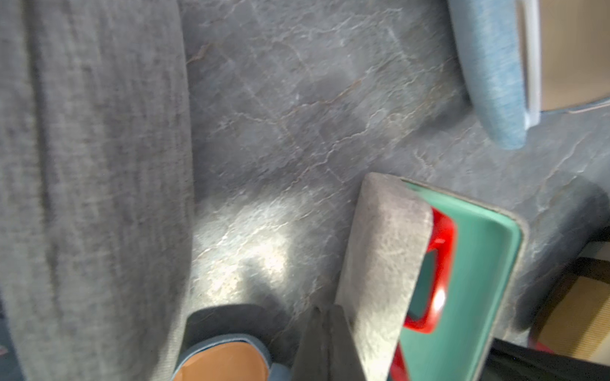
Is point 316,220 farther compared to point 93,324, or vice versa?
point 316,220

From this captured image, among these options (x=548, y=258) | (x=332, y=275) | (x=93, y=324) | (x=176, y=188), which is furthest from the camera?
(x=548, y=258)

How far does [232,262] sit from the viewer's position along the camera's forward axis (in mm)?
141

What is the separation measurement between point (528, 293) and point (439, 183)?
14.2 centimetres

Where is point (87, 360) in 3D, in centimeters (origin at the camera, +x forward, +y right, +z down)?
(7.5, -6.0, 4.4)

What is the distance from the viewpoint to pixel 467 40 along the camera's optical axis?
9.5 cm

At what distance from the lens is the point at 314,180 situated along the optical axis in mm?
138

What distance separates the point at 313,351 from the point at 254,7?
0.416 feet

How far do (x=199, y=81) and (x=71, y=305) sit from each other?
88mm

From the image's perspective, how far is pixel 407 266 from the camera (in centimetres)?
8.2

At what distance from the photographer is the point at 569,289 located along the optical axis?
18.7cm

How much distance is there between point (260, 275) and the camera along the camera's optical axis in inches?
5.77

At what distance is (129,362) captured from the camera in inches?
3.14

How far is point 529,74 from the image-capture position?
3.73 inches

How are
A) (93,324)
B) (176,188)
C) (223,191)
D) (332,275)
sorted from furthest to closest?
(332,275), (223,191), (176,188), (93,324)

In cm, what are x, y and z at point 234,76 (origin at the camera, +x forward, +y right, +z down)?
(11.6, -3.3, -5.0)

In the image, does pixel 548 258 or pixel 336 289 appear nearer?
pixel 336 289

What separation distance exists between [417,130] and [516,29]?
0.204 ft

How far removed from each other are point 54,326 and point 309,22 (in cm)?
13.6

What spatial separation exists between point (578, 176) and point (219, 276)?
26.9 cm

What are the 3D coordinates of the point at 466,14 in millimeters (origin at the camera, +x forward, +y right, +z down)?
(90, 62, -64)

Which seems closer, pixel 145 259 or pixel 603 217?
pixel 145 259

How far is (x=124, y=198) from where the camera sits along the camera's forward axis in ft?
0.232
